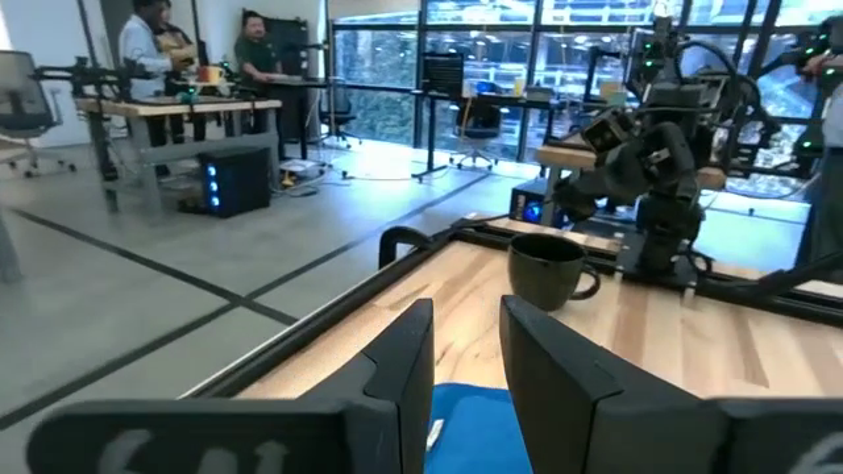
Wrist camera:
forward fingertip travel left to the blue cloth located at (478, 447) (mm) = 192
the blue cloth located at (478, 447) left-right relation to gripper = right
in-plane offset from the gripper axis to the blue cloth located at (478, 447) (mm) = right: 35 and down: 241
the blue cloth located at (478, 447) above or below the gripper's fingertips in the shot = below
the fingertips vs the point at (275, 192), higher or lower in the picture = lower
